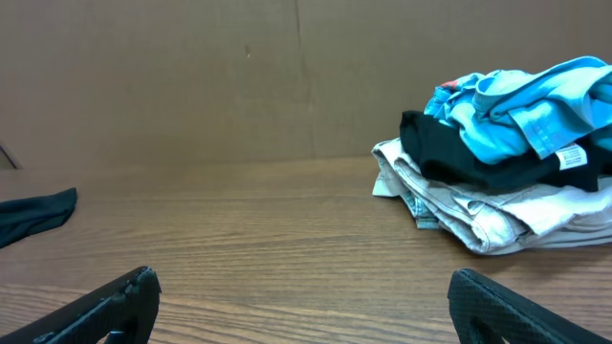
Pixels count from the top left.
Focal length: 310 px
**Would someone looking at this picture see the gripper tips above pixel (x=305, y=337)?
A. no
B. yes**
B

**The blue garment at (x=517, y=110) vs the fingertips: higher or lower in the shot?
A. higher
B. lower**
A

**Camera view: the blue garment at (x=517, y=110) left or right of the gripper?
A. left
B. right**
B

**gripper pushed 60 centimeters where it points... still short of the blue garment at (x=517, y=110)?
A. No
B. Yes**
A

